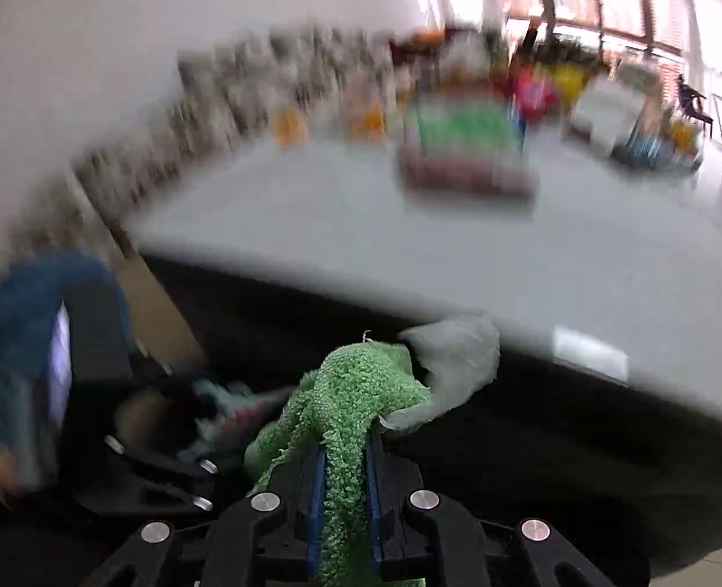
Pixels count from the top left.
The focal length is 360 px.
The distance from the point at <584, 195> to the green fuzzy cloth near <349, 408> is 27.4 centimeters.
The estimated depth of the point at <584, 195> from the camera is 25.7 centimeters.
Measured in 3D, the distance from the point at <216, 283> to the point at <556, 259> is 26.1 centimeters.
The estimated depth of the point at <290, 98> from the camera is 173.2 centimeters.
